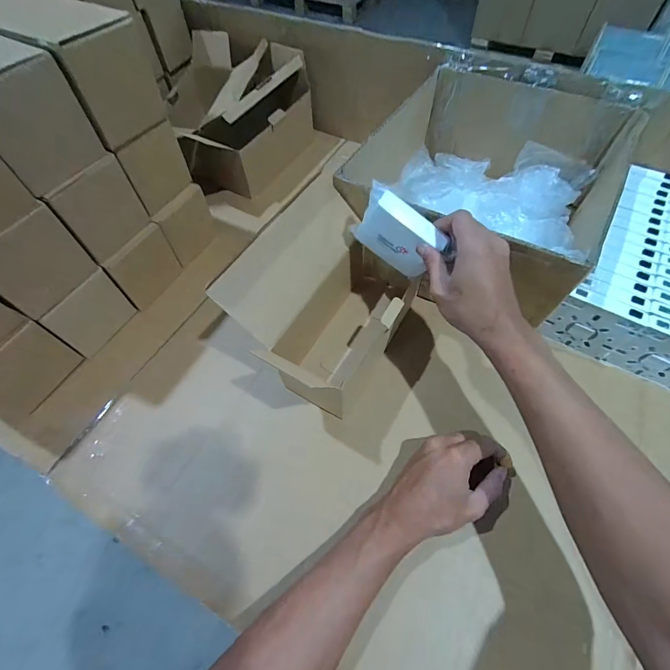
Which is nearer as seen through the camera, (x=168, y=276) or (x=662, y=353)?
(x=662, y=353)

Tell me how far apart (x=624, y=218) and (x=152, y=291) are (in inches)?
26.63

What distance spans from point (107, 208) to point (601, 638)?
2.230 ft

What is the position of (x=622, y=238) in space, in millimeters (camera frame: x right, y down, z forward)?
(374, -126, 445)

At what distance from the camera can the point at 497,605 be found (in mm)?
323

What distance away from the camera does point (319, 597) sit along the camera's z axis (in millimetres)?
285

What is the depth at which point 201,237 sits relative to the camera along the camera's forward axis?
1.811 feet

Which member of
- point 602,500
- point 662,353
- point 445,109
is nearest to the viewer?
point 602,500

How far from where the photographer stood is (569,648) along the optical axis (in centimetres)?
31.0

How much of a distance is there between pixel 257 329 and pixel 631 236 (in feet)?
1.620

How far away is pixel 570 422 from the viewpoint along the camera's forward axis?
0.257 meters

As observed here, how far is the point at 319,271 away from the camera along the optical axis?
1.311ft

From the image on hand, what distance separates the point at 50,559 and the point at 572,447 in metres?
1.442

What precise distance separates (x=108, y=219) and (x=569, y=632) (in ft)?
2.150

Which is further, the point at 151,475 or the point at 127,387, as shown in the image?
the point at 127,387

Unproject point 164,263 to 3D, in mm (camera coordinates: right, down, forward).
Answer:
(-256, -108, 515)

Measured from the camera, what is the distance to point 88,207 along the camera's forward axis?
0.395 meters

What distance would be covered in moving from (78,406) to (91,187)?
0.872ft

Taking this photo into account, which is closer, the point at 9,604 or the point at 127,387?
the point at 127,387

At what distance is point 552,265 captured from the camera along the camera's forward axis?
0.361 meters

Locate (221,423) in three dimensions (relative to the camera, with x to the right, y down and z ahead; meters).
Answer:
(-0.143, 0.112, 0.431)

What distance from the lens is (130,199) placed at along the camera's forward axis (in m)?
0.439

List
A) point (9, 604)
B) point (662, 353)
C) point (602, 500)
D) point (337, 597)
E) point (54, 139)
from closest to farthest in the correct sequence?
point (602, 500) → point (337, 597) → point (54, 139) → point (662, 353) → point (9, 604)
